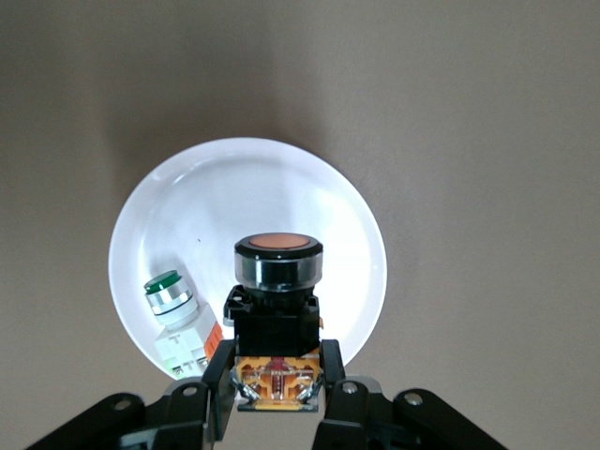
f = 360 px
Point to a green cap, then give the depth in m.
x=162, y=281, 0.233 m
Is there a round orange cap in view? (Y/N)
Y.
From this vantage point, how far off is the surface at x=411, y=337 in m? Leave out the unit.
0.273
